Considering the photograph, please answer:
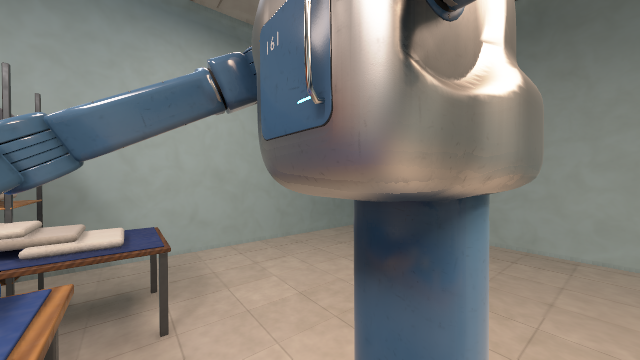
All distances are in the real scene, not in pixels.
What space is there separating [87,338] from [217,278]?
1.293m

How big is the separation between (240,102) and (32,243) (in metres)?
2.251

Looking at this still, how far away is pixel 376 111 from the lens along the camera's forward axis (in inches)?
9.70

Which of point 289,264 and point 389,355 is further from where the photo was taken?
point 289,264

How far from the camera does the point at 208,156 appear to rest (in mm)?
4409

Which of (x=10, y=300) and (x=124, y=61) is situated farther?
(x=124, y=61)

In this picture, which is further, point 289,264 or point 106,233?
point 289,264

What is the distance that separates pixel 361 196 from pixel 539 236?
17.103ft

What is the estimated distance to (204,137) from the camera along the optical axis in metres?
4.366

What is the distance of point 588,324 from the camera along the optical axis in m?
2.140

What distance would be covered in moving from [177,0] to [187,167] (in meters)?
2.763

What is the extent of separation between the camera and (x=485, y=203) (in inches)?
16.46

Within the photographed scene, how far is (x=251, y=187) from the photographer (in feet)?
16.096

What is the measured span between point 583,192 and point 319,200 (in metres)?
4.544

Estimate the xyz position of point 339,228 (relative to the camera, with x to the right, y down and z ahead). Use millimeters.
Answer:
(487, 1210, 6174)

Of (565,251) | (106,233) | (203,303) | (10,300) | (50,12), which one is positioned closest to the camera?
(10,300)

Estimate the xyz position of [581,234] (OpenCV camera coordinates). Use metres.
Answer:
(3.878, 0.808, 3.668)

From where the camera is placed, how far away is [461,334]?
0.408 metres

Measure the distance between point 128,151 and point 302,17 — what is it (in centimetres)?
444.8

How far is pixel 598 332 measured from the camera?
203.1cm

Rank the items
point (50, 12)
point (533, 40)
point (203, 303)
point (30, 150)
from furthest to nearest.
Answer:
1. point (533, 40)
2. point (50, 12)
3. point (203, 303)
4. point (30, 150)

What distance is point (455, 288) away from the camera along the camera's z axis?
16.14 inches

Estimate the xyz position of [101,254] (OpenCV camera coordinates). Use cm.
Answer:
(-157.7, 53.8, 178.6)
